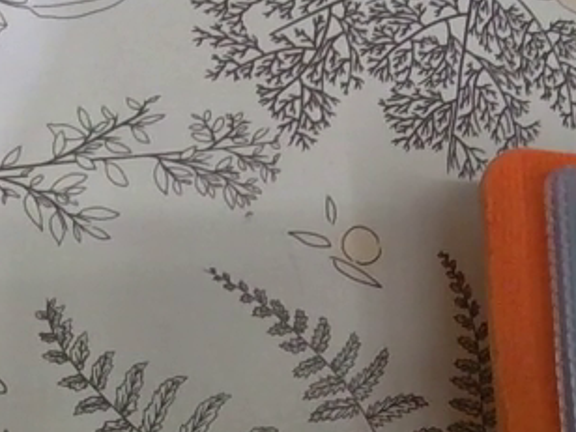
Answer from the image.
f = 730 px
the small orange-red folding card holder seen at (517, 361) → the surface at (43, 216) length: 7.9 cm
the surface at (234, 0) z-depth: 13.9 cm
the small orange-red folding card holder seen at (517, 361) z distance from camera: 11.3 cm
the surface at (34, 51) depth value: 12.6 cm
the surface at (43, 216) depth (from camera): 12.0 cm
